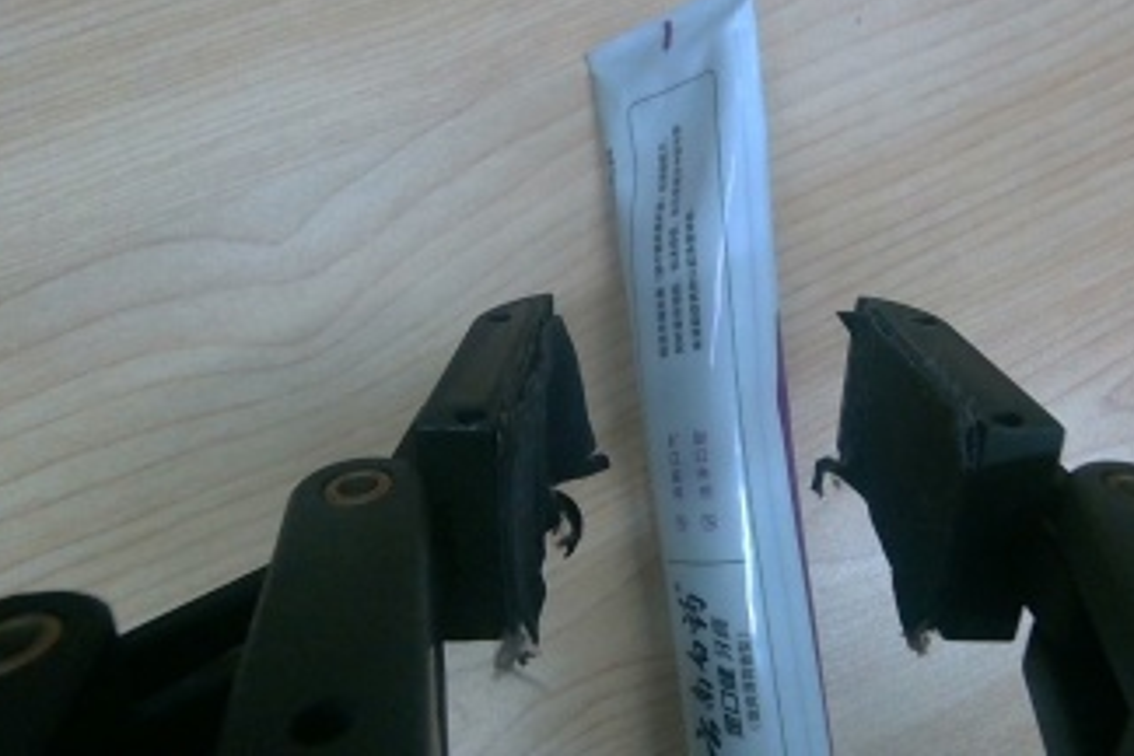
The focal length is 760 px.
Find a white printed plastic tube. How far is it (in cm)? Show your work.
Pixel: (677, 71)
Endpoints: (643, 379), (779, 365)
Size in the image = √((779 − 643)² + (379 − 365)²) = 137 px
Actual size ≈ 2.9 cm
Distance from the camera = focal length × actual size / size in the image = 760 × 2.9 / 137 = 16.1 cm
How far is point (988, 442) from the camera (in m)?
0.07
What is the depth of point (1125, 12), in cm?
20.4
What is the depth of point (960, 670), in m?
0.18
